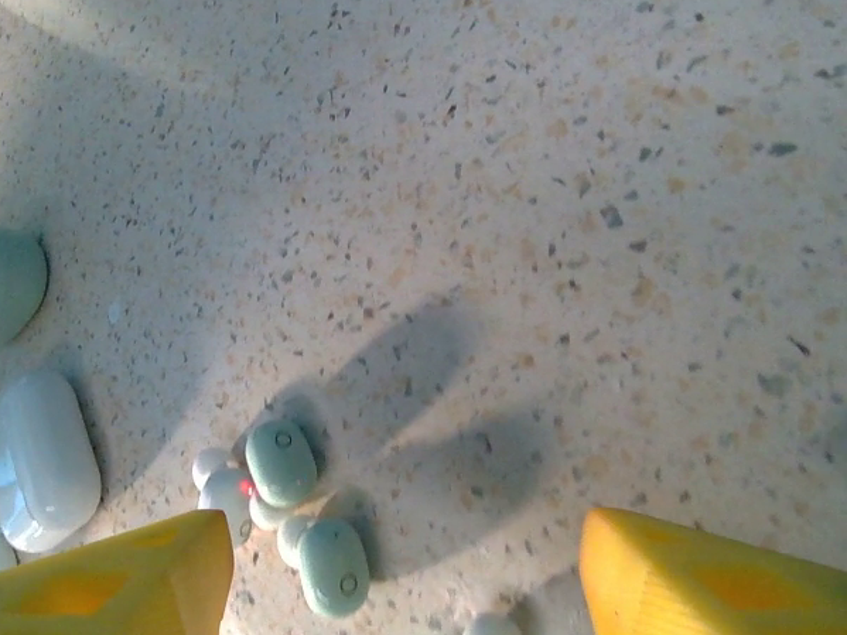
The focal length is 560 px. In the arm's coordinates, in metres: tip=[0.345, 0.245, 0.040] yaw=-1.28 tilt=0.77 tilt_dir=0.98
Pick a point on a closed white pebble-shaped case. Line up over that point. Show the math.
Closed white pebble-shaped case: at (41, 461)
Spot straight below the gripper: (476, 507)
Error right in the image ~ -0.148 m
Error up in the image ~ 0.002 m
Image right, in the arm's axes = (cos(yaw), sin(yaw)) = (cos(-1.28), sin(-1.28)) = (0.287, -0.958)
Image up, in the arm's axes = (-sin(yaw), cos(yaw)) = (0.958, 0.287)
Move = error right * image right + error up * image up = -0.148 * (0.287, -0.958) + 0.002 * (0.958, 0.287) = (-0.041, 0.142) m
New position = tip + move = (0.345, 0.245) + (-0.041, 0.142) = (0.304, 0.387) m
Distance to move = sqrt((-0.041)**2 + 0.142**2) = 0.148 m
Lined up before moving (within 0.02 m)? 0.148 >= 0.02, so no
